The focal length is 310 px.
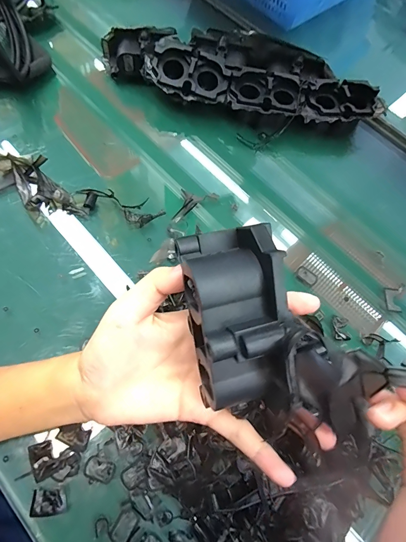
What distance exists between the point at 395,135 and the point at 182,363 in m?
0.470

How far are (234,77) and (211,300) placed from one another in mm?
376

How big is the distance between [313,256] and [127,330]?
0.627 m

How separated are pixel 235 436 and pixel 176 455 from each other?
11.0cm

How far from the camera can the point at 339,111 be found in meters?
0.414

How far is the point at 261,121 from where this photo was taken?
0.433 metres

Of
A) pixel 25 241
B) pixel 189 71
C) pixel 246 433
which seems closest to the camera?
pixel 246 433

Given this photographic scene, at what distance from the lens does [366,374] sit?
15.1 centimetres

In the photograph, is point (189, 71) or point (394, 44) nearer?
point (189, 71)

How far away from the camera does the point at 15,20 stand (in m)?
0.445

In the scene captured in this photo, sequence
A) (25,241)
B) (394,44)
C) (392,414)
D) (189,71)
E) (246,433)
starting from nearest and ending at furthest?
(392,414) < (246,433) < (25,241) < (189,71) < (394,44)

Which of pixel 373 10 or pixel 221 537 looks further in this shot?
pixel 373 10

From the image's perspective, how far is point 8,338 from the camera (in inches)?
11.96

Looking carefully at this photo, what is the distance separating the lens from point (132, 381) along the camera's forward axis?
0.186 meters

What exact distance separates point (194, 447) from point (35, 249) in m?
0.253

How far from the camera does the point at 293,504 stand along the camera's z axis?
257 mm

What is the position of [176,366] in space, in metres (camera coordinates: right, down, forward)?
(-0.016, 0.058, 0.191)

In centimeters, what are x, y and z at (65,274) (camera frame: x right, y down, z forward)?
(-14.3, 0.4, 32.8)

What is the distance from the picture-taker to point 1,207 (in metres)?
0.353

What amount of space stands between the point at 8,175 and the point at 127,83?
0.213 meters

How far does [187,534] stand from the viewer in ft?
0.821

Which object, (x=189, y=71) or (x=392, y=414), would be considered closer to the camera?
(x=392, y=414)

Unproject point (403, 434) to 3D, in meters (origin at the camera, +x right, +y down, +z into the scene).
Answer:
(0.113, 0.092, 0.177)
